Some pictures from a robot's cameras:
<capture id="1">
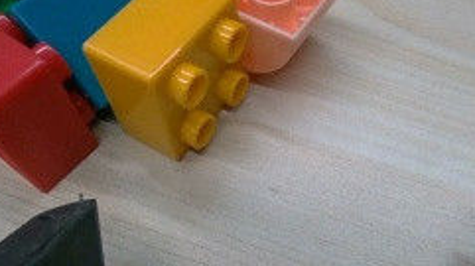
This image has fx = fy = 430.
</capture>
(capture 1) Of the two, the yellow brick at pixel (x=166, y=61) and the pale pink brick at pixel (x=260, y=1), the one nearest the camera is the yellow brick.
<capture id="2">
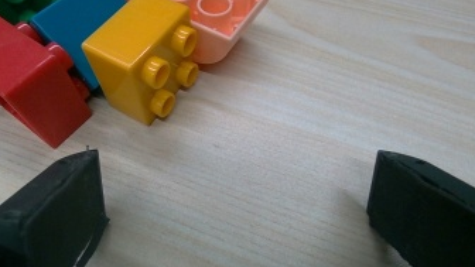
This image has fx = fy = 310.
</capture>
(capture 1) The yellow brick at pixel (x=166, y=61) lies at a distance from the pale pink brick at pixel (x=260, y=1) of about 0.036 m.
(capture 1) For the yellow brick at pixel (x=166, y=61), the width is 0.040 m.
